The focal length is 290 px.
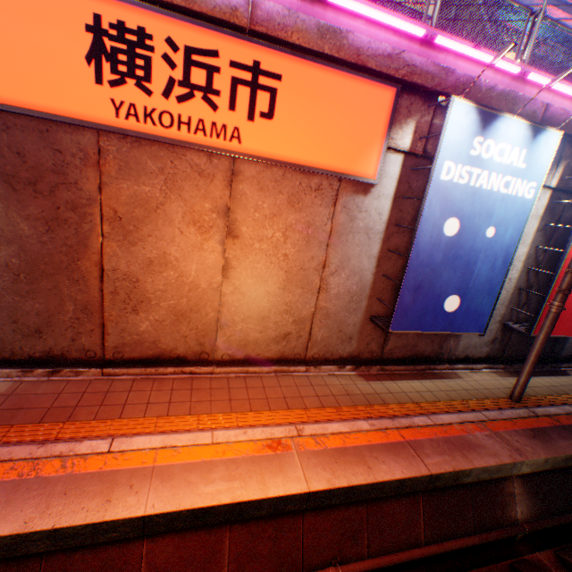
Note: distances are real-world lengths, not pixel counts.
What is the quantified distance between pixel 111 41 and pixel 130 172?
1.67m

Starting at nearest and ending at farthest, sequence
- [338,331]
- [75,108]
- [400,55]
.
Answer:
[75,108]
[400,55]
[338,331]

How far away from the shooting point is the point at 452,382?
706cm

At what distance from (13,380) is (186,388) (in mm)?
2822

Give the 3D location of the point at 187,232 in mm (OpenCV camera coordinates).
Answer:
(-1740, -937, 5039)

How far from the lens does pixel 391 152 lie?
5516 millimetres

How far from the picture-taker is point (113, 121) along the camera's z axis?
4.17 m

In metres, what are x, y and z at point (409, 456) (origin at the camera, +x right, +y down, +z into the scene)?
(2.01, 2.76, 4.63)

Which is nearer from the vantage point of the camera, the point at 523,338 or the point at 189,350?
the point at 189,350

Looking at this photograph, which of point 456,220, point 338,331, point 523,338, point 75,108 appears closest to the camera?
point 75,108

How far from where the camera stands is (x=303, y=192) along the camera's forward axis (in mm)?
5340

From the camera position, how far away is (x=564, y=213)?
7.11 m

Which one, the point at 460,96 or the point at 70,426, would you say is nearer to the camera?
the point at 70,426

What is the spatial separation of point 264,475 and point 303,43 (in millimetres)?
6385

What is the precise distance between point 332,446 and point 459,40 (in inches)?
307

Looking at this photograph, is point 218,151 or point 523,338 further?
point 523,338

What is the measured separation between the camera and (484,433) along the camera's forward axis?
17.8 ft

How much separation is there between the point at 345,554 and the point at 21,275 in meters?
6.48

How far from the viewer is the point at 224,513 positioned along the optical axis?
11.7 ft

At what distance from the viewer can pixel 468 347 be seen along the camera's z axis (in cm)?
774

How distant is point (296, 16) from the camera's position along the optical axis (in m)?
4.28

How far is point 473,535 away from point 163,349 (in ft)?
20.0

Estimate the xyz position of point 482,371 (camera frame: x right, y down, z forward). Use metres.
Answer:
(5.39, 2.34, 7.86)
